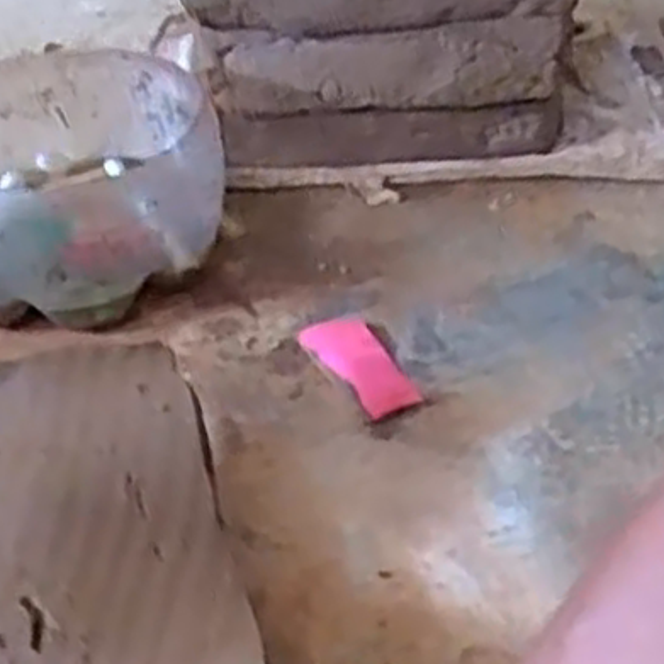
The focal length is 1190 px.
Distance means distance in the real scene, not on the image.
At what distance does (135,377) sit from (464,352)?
0.244m

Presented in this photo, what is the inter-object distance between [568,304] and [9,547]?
1.411 ft

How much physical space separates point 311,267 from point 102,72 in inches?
9.49

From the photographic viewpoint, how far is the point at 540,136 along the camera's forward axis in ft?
3.219

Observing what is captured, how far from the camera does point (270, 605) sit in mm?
636

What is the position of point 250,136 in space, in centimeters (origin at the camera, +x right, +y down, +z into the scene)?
(-6.7, -16.2, 98.8)

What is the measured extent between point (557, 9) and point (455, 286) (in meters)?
0.229

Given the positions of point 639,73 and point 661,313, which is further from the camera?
point 639,73

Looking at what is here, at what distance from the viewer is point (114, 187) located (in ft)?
2.582

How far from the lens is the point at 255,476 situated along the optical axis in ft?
2.360

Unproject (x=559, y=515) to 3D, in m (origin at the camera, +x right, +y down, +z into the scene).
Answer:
(0.130, 0.105, 0.679)

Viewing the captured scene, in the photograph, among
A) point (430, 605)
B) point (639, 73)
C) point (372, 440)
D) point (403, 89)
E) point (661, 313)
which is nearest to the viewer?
point (430, 605)

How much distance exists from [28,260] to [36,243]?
0.013 meters

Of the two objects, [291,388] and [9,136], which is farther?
[9,136]

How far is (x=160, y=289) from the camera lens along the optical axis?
873mm

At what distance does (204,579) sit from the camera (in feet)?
1.956

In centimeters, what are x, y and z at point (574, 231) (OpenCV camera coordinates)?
(18.7, -7.7, 91.3)

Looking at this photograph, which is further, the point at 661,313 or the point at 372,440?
the point at 661,313

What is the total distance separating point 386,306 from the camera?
33.59 inches

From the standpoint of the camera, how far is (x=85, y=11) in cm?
139.4

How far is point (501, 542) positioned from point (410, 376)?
157mm

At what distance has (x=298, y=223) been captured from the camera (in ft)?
3.103

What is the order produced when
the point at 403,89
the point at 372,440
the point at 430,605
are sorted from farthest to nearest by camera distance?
the point at 403,89 → the point at 372,440 → the point at 430,605
